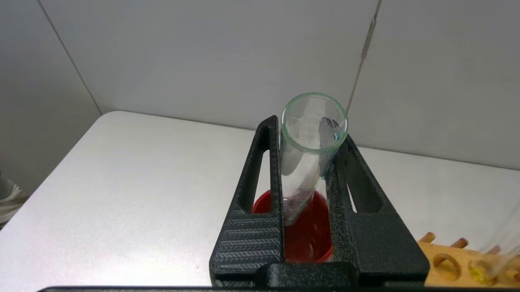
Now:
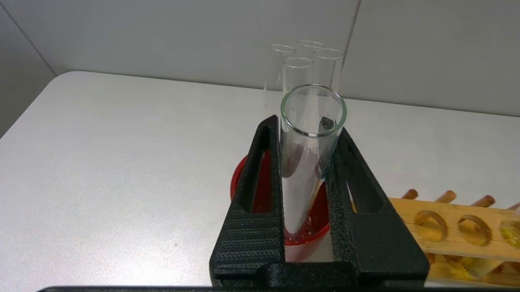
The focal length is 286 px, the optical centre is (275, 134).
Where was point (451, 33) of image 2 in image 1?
[437, 96]
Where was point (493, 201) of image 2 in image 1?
[466, 243]
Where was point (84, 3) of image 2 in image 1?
[136, 60]
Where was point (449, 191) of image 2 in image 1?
[429, 233]
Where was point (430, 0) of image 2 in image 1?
[417, 71]
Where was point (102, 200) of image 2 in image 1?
[137, 225]
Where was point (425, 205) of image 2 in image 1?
hidden
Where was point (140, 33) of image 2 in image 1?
[177, 84]
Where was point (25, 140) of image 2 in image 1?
[75, 169]
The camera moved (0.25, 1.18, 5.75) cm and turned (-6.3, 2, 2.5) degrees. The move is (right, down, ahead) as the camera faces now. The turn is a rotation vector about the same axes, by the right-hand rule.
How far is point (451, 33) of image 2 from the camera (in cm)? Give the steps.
In image 1: (437, 96)
Lens distortion: small
Without the rotation = (437, 96) rotated by (6.3, -2, -2.5) degrees = (425, 58)
Shift in x = 425 - 451 = -26 px
Pixels from centre = 425 - 275 = 150 px
Depth = (focal length * move right - pixels from centre * move ahead) / shift = (286 * 0.25 - 150 * 5.75) / (-26) = (71.5 - 862.5) / (-26) = -791 / (-26) = 30.4 cm
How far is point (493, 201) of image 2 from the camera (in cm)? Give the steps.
In image 1: (466, 243)
Lens distortion: small
Without the rotation = (466, 243) rotated by (6.3, -2, -2.5) degrees = (450, 199)
Shift in x = 450 - 493 = -43 px
Pixels from centre = 450 - 275 = 175 px
Depth = (focal length * move right - pixels from centre * move ahead) / shift = (286 * 0.25 - 175 * 5.75) / (-43) = (71.5 - 1006.25) / (-43) = -934.75 / (-43) = 21.7 cm
